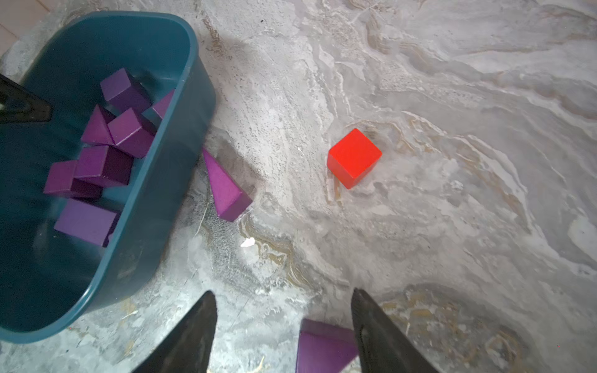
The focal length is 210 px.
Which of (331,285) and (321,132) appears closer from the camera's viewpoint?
(331,285)

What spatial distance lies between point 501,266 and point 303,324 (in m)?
0.148

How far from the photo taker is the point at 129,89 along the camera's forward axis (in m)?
0.217

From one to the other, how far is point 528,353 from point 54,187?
1.283 ft

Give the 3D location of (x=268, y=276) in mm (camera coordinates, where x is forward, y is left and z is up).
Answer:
(172, 15, -72)

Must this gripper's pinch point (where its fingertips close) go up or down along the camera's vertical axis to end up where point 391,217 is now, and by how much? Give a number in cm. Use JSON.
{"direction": "up", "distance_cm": 2.5}

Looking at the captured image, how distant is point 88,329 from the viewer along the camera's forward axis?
0.181 meters

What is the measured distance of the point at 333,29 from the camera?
0.236 meters

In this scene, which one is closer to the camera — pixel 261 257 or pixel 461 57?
pixel 261 257

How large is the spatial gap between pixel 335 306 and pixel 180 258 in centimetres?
13.8

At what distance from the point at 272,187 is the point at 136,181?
102 mm

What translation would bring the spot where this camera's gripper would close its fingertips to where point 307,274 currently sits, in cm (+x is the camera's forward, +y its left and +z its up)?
(7.3, -1.7, -1.8)

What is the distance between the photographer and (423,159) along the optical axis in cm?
18.0

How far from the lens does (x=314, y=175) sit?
0.626ft

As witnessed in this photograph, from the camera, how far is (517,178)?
164mm

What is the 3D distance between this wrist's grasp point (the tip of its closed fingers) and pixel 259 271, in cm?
8.4

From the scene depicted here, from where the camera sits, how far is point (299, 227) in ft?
0.589

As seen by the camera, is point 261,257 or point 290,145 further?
point 290,145

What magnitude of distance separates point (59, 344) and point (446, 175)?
0.358 meters

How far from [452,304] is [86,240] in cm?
30.4

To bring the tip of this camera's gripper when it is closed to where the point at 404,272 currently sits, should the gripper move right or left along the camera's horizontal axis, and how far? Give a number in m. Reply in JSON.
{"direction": "right", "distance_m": 0.089}

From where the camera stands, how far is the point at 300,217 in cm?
18.2

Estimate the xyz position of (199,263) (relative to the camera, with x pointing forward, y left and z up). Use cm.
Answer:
(18.3, 7.6, -6.6)

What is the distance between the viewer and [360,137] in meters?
0.162

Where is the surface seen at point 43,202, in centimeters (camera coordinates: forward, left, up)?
(21.2, 24.8, -1.8)
